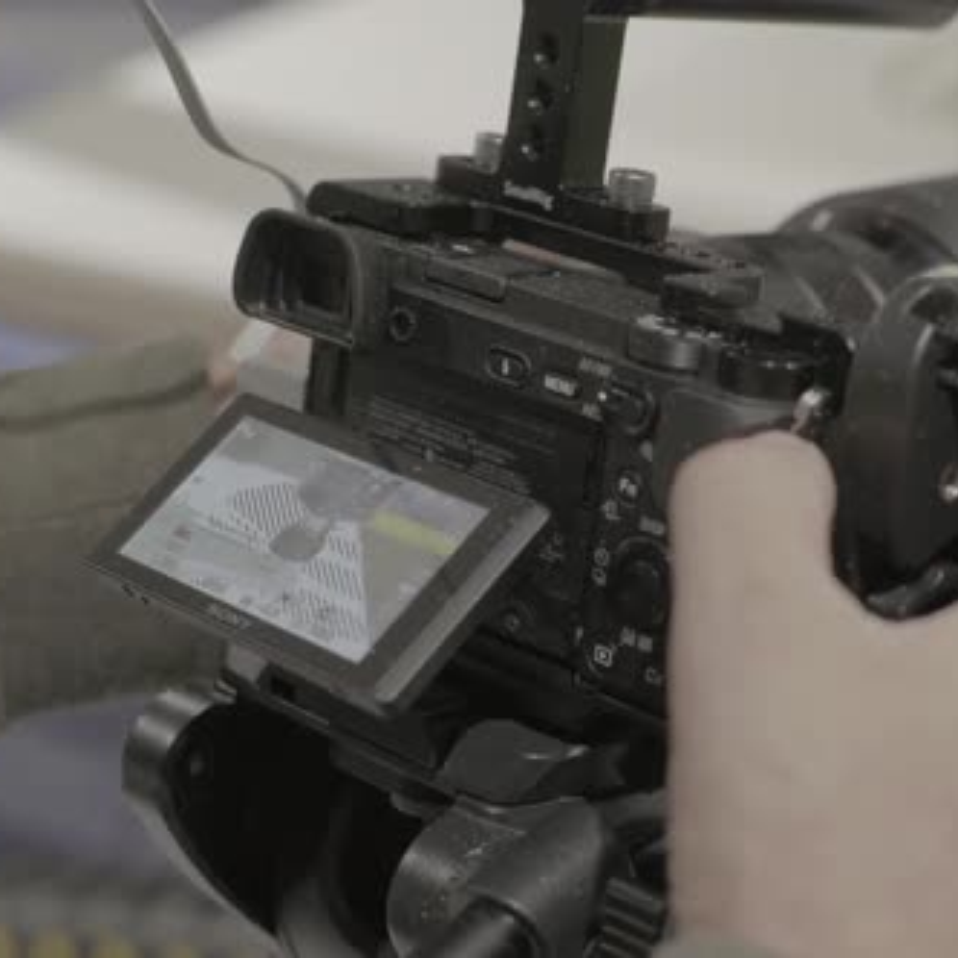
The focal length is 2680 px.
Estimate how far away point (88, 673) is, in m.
0.57
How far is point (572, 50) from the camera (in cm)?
48.0
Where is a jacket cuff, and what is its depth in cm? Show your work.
Location: (50, 526)
Edges: (24, 714), (82, 359)
Span in the image = √((82 − 24)² + (714 − 359)²) = 360 px
Actual span ≈ 7.6 cm
Depth = focal length × actual span / span in the image = 2680 × 7.6 / 360 = 56.6 cm
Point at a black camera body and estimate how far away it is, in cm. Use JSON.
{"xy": [642, 390], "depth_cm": 44.0}
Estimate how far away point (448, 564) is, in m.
0.44
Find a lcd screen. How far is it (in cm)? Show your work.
Location: (304, 538)
Edges: (142, 523), (451, 555)
Span in the image = √((451 − 142)² + (555 − 523)²) = 311 px
Actual span ≈ 5.3 cm
Depth = focal length × actual span / span in the image = 2680 × 5.3 / 311 = 45.7 cm
